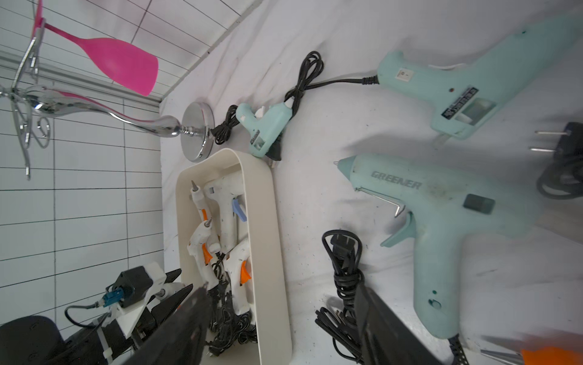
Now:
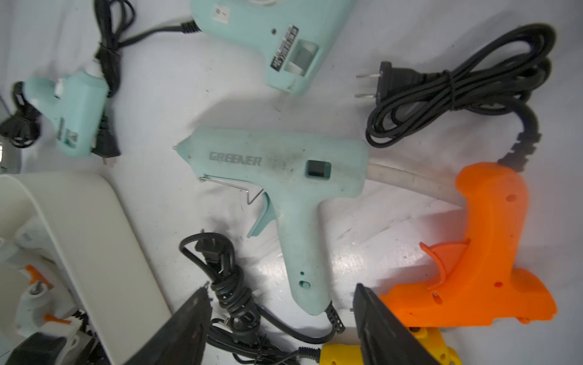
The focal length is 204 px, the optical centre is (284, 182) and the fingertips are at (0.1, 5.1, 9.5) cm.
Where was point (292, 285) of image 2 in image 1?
[418, 301]
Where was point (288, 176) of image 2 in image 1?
[444, 203]
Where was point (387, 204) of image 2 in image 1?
[552, 257]
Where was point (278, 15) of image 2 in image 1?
[460, 78]
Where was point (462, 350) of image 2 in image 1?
out of view
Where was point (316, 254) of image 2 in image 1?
[454, 280]
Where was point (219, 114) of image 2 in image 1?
[375, 144]
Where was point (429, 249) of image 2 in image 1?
out of view
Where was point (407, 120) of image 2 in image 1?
out of view
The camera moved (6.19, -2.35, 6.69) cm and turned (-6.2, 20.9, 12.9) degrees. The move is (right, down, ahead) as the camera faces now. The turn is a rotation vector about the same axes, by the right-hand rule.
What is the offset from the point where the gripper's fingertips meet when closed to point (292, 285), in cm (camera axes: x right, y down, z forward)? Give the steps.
In image 1: (418, 301)
Lens distortion: small
With the camera's turn undone = (418, 301) rotated by (6.2, -20.9, -12.9) degrees = (341, 239)
Shift in x = 341 − 292 = 49 px
Pixels from centre = 341 − 284 = 57 px
Depth = (focal length × move right − pixels from centre × move ahead) / shift = (204 × 6.19 − 57 × 6.69) / 49 = (1262.76 − 381.33) / 49 = 881.43 / 49 = 18.0 cm
Right of the camera ≈ 0.7 cm
Down from the camera ≈ 8.4 cm
From the fingertips = (right, down, depth) − fingertips = (0.7, 8.4, 18.0) − (0.1, 5.1, 9.5) = (0.6, 3.3, 8.5) cm
Would closing now pinch that exact spot? no
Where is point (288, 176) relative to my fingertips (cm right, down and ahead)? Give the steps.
In image 1: (444, 203)
Lens distortion: small
With the camera's turn undone = (444, 203) rotated by (6.2, -20.9, -12.9) degrees = (346, 157)
Shift in x = 346 − 288 = 58 px
Pixels from centre = 346 − 284 = 62 px
Depth = (focal length × move right − pixels from centre × move ahead) / shift = (204 × 6.19 − 62 × 6.69) / 58 = (1262.76 − 414.78) / 58 = 847.98 / 58 = 14.6 cm
Right of the camera = (x − centre x) × depth / focal length = (288 − 284) × 14.6 / 204 = 0.3 cm
Down from the camera = (y − centre y) × depth / focal length = (176 − 182) × 14.6 / 204 = -0.4 cm
From the fingertips = (right, down, depth) − fingertips = (0.3, -0.4, 14.6) − (0.1, 5.1, 9.5) = (0.2, -5.5, 5.1) cm
Would closing now pinch that exact spot? no
